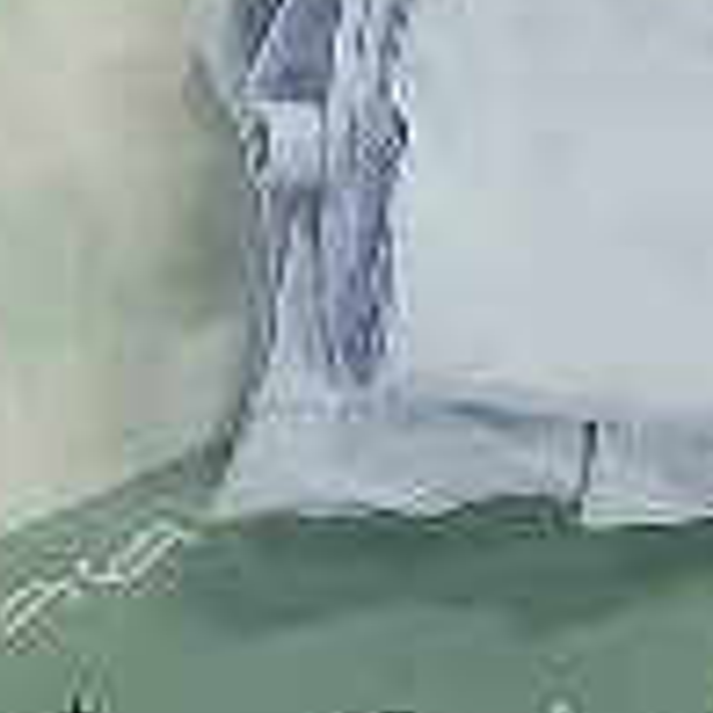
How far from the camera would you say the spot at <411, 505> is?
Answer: From the lens, the spot at <411, 505> is about 17.9 inches away.
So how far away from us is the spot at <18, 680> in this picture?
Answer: The camera sees the spot at <18, 680> at a depth of 16.7 inches.
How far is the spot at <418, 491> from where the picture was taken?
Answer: The range from the camera to the spot at <418, 491> is 17.8 inches.
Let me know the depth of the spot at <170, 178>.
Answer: Looking through the camera, the spot at <170, 178> is about 17.5 inches away.
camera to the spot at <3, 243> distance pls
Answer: Seen from the camera, the spot at <3, 243> lies at a depth of 16.8 inches.
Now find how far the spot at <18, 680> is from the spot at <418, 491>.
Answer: Taking depth into account, the spot at <418, 491> and the spot at <18, 680> are 4.4 inches apart.
